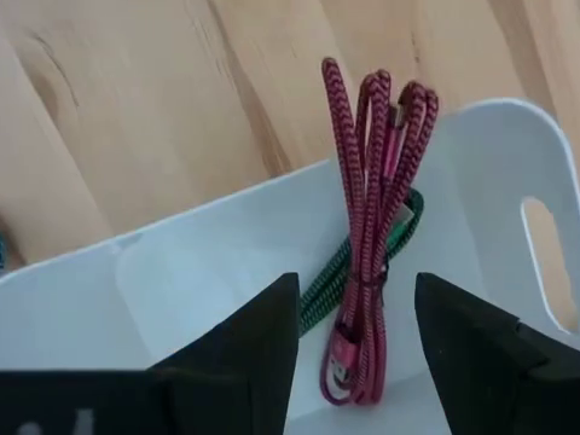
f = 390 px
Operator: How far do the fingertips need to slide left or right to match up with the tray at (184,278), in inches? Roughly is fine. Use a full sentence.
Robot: The horizontal offset in the image from the tool tip to the tray at (184,278) is 3 inches left.
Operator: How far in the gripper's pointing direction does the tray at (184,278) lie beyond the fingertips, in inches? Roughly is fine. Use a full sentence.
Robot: Along the gripper's pointing direction, the tray at (184,278) lies ahead of the fingertips by 3 inches.
